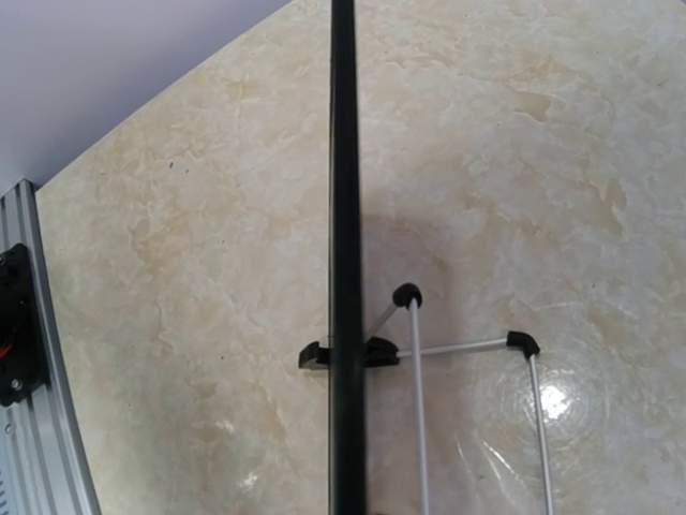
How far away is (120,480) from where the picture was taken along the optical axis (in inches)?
17.15

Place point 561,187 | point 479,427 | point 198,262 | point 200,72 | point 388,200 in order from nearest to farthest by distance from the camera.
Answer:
point 479,427
point 561,187
point 388,200
point 198,262
point 200,72

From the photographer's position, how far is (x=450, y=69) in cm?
50.6

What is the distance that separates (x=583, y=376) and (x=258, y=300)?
0.266 m

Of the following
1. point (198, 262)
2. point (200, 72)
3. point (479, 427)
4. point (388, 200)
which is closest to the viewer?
point (479, 427)

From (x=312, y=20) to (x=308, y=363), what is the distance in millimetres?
410

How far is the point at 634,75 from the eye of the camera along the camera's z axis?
1.420 feet

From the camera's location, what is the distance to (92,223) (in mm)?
592

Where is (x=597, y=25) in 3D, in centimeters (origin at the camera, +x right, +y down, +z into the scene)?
(24.8, -22.1, 46.9)

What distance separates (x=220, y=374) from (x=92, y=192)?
0.312 m

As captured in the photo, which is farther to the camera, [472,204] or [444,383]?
[472,204]

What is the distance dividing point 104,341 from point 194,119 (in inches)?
10.49

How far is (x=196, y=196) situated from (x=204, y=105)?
0.130 meters

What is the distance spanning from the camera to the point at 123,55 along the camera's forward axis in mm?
640

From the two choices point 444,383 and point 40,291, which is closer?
point 444,383

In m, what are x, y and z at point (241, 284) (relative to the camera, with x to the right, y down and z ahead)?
(-0.085, 0.025, 0.479)

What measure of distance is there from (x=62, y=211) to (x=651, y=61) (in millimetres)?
654

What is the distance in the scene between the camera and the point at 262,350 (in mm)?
444

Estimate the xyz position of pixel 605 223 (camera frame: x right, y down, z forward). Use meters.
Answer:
(0.202, -0.025, 0.389)

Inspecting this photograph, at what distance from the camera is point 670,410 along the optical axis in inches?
12.54

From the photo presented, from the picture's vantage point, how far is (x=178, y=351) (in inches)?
18.60

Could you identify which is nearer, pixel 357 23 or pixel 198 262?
pixel 198 262

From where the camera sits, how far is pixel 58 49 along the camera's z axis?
0.592m
